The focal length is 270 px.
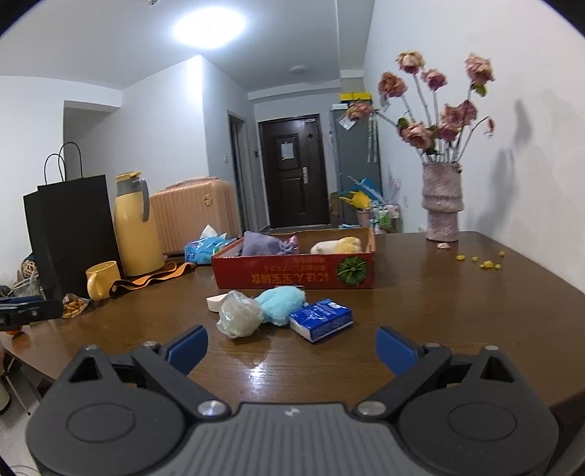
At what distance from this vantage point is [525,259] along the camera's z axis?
512 mm

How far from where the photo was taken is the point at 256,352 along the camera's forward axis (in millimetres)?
342

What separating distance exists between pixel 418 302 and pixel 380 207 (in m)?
1.93

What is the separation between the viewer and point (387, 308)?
41.3cm

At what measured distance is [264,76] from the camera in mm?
3620

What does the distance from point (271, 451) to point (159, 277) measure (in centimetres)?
73.6

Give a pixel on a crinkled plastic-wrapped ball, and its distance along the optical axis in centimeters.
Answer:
[239,319], 36.3 centimeters

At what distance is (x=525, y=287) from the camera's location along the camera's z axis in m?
0.39

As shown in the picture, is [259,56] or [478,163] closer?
[478,163]

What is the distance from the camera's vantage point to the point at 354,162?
10.133 feet

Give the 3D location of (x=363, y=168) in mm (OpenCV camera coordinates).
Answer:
(852, -1164, 3094)

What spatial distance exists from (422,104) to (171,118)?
111.74 inches

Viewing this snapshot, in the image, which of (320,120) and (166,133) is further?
(320,120)

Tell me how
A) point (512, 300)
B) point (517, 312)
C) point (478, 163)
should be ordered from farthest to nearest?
point (478, 163) → point (512, 300) → point (517, 312)

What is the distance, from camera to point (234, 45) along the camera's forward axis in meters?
2.42

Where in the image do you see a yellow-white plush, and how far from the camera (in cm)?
(338, 244), 61.3 cm

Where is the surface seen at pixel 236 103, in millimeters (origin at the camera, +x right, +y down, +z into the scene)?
(-912, -2557, 3741)

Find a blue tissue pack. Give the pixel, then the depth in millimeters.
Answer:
[321,319], 358 millimeters

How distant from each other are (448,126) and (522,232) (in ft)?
1.17

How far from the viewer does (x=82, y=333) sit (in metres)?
0.40

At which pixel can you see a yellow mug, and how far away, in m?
[103, 279], 0.557 m

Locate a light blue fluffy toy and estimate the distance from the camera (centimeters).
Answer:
(283, 304), 40.0 centimeters

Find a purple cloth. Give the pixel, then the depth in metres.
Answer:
(264,244), 0.651 metres
